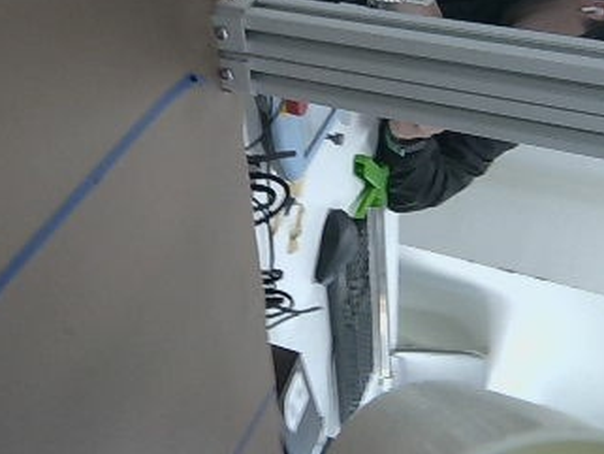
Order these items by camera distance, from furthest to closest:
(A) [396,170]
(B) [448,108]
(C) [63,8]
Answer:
1. (A) [396,170]
2. (B) [448,108]
3. (C) [63,8]

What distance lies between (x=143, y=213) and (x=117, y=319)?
0.215 feet

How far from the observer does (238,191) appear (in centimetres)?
65.3

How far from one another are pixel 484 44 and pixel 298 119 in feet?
1.524

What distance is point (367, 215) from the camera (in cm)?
136.9

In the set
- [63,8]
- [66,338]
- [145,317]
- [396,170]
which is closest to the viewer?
[63,8]

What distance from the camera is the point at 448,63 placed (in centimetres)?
49.8

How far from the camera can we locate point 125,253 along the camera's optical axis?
52.2 cm

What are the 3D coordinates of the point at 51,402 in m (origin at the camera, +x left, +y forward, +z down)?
(0.138, 0.488, 0.096)

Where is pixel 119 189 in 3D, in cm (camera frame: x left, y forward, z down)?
(10.4, 49.7, -2.1)

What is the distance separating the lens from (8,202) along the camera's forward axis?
1.340 feet

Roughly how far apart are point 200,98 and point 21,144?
173mm

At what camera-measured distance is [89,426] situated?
0.535 metres

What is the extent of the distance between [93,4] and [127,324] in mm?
208

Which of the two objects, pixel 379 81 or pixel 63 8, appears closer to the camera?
pixel 63 8

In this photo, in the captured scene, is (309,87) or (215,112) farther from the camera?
(215,112)

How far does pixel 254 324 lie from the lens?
2.478 feet

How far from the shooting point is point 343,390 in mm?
1480

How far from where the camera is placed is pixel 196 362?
659mm

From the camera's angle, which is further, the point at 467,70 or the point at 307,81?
the point at 307,81

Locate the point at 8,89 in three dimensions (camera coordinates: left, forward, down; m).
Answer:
(0.133, 0.388, -0.062)

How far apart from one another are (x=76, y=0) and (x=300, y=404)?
29.17 inches
